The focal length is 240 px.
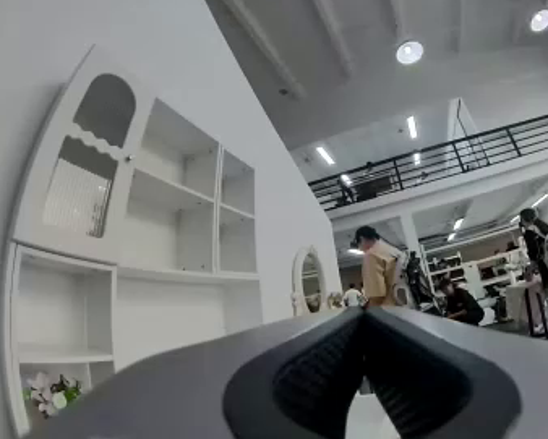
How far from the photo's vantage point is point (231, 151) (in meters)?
1.296

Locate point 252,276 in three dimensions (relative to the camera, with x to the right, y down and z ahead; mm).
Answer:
(-110, 273, 1232)

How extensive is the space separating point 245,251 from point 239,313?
12.51 inches

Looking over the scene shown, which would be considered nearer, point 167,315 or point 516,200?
point 167,315

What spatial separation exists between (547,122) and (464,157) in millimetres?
2388

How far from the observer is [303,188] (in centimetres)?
276.9

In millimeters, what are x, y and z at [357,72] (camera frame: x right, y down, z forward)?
(1925, -3822, 5359)

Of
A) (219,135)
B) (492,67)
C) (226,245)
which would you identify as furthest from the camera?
(492,67)

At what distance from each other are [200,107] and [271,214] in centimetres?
94.7

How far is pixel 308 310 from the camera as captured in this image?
2003mm

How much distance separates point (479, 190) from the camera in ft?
12.031

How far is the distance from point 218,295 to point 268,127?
63.35 inches

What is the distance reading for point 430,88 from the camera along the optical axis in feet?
15.021

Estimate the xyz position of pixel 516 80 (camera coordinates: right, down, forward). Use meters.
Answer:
(5.740, -3.504, 3.424)

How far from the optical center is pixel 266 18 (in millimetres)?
4332

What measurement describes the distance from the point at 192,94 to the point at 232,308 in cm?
124.6

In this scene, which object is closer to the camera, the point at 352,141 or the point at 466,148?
the point at 466,148

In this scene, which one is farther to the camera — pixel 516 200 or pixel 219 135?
pixel 516 200

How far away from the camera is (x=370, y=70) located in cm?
522.3

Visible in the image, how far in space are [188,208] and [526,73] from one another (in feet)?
24.890

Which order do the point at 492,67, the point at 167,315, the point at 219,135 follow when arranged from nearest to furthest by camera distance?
the point at 167,315, the point at 219,135, the point at 492,67

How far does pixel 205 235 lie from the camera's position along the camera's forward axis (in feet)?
3.640

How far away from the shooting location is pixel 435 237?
5733 millimetres
